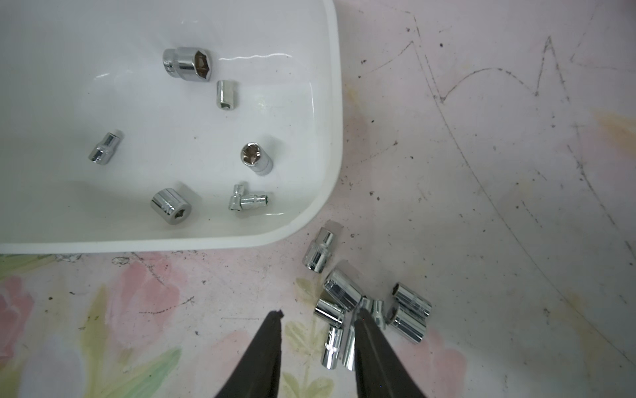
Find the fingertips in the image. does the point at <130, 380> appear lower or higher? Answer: Lower.
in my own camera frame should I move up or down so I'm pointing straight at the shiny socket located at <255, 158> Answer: Up.
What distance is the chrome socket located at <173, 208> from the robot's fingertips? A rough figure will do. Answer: 0.14 metres.
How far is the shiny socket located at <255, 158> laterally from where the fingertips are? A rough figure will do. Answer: Left by 0.05 metres.
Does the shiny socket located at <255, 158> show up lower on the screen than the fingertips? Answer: No.
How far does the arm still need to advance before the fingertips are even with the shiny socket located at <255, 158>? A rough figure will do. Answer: 0.10 metres.
